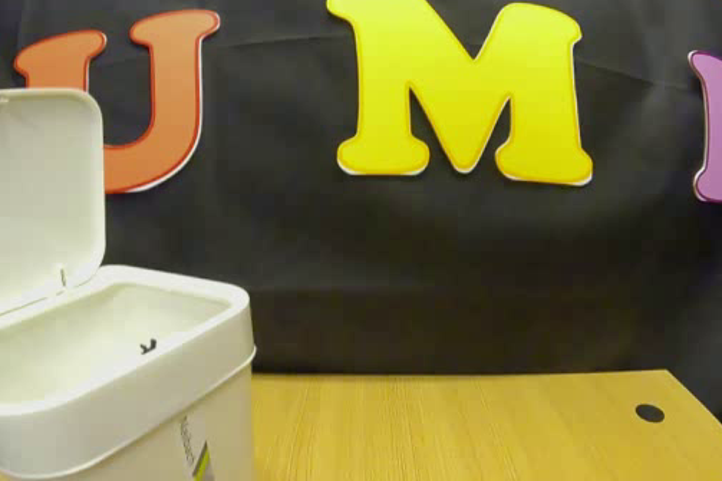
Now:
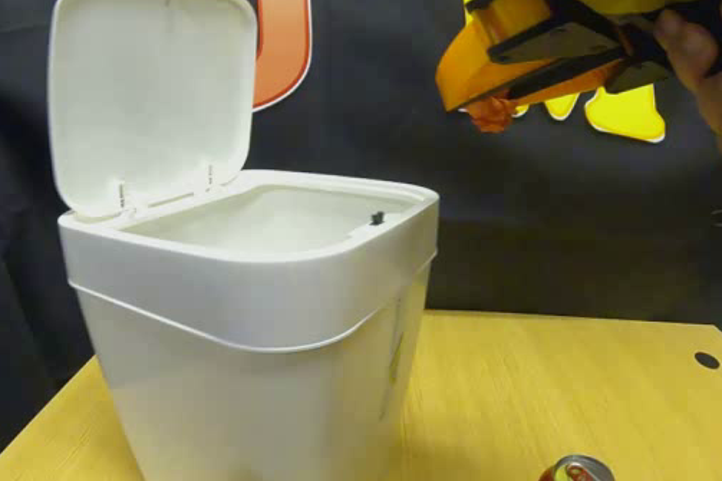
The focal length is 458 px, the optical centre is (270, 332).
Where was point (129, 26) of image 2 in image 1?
out of view
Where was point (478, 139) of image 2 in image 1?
[374, 198]
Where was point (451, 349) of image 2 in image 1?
[356, 419]
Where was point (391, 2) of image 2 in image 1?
[282, 56]
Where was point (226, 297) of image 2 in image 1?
out of view
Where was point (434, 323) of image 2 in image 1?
[344, 392]
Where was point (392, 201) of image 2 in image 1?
[216, 303]
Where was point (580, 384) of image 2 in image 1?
[491, 451]
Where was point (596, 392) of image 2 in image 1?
[508, 460]
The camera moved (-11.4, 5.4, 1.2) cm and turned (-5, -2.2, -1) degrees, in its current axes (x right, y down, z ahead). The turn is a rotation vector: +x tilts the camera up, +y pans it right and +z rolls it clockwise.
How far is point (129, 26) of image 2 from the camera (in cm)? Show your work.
In image 1: out of view, so can't triangulate
Estimated depth ≈ 22.8 cm
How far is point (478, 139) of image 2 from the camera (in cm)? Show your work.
In image 1: (374, 198)
Lens distortion: too large to triangulate
Estimated depth ≈ 49.8 cm
